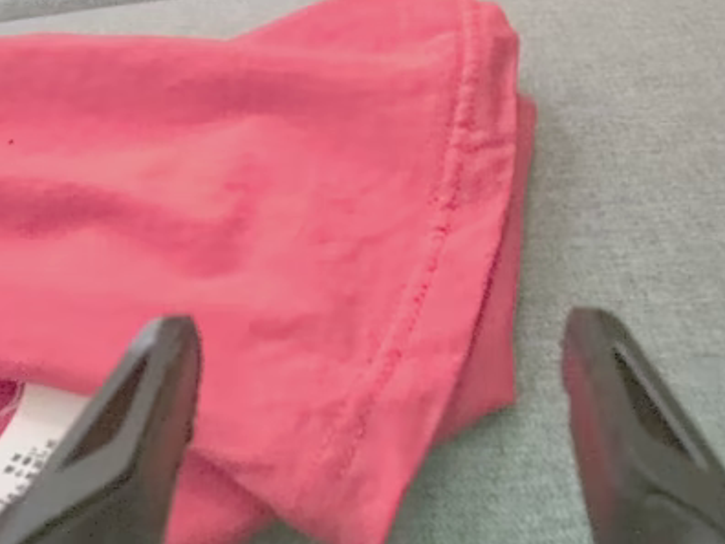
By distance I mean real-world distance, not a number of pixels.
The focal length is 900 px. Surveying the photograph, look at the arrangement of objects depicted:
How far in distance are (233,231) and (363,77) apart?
0.171 ft

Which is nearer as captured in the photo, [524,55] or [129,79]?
[129,79]

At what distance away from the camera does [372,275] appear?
18.8 cm

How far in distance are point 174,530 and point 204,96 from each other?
0.114m

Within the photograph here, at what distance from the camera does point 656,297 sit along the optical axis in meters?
0.197

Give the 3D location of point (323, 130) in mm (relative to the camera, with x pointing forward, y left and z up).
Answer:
(216, 9, 34)

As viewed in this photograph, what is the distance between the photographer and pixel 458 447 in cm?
17.3

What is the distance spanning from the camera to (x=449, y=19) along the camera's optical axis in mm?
236

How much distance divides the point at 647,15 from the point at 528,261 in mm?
145

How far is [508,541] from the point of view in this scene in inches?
6.21

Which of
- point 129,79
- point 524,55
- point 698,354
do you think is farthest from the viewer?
point 524,55

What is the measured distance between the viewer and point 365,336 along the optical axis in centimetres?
17.6

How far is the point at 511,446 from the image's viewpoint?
0.564 feet

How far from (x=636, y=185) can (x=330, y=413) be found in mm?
112

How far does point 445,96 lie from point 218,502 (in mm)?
110

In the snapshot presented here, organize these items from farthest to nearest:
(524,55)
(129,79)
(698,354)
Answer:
(524,55), (129,79), (698,354)

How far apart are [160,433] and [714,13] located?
27.6 cm

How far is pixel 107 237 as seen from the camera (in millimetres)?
198

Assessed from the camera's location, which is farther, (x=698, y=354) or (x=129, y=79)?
(x=129, y=79)

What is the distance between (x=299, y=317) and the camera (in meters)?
0.178

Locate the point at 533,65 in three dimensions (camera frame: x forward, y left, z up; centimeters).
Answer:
(28.5, -5.4, 6.6)

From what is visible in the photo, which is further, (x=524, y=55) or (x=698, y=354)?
(x=524, y=55)

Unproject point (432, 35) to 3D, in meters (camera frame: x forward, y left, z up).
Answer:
(0.232, -0.018, 0.061)
